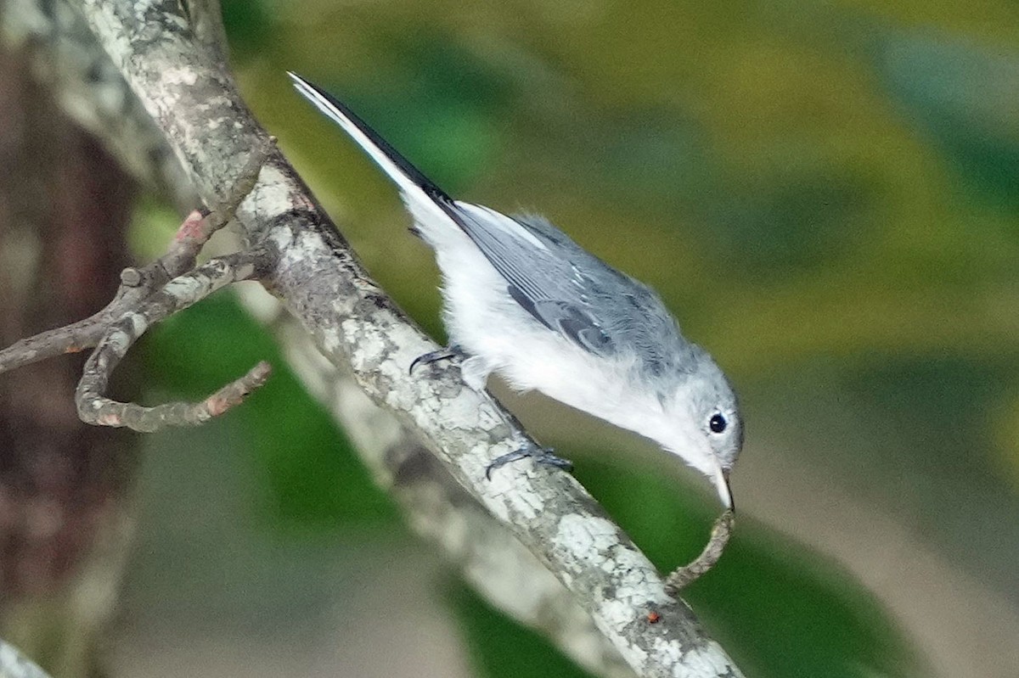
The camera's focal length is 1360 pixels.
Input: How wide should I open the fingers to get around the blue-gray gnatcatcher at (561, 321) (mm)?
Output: 40 millimetres
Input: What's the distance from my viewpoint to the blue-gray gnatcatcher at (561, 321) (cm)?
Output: 23.5 centimetres
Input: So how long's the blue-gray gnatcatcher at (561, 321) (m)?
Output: 0.103 metres
